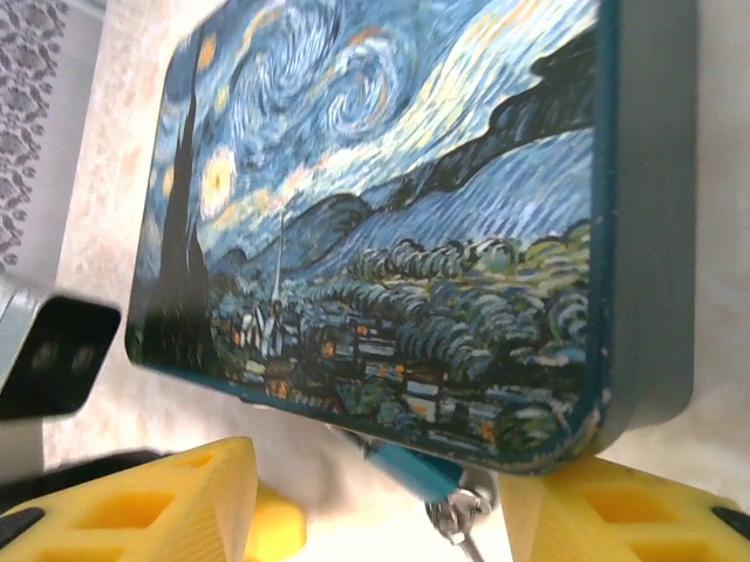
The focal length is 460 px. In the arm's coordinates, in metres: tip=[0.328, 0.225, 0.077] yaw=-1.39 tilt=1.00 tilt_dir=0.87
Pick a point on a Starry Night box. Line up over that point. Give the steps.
Starry Night box: at (417, 234)
Where the gripper would land: (378, 460)
Offset right in the image ≈ 0.020 m
Offset up in the image ≈ 0.040 m
Image right, in the arm's axes = (cos(yaw), sin(yaw)) = (cos(-1.39), sin(-1.39)) = (0.180, -0.984)
Image up, in the arm's axes = (-sin(yaw), cos(yaw)) = (0.984, 0.180)
Move = offset right * image right + offset up * image up = 0.020 * (0.180, -0.984) + 0.040 * (0.984, 0.180) = (0.043, -0.012) m
Target = tip + move = (0.328, 0.225) + (0.043, -0.012) = (0.371, 0.213) m
Length of the move = sqrt(0.043^2 + (-0.012)^2) = 0.045 m
Lined up before moving (within 0.02 m)? 0.045 >= 0.02, so no
